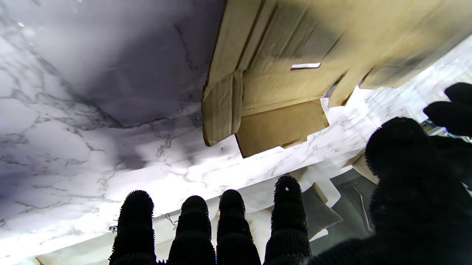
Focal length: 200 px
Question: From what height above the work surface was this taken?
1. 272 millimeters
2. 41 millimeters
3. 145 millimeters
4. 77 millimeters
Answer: 4

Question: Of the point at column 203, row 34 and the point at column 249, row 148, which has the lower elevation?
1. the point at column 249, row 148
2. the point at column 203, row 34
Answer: 2

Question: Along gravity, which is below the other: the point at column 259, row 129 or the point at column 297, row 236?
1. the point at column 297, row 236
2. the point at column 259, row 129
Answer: 2

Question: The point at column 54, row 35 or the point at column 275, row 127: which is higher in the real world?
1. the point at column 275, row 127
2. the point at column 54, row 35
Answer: 1

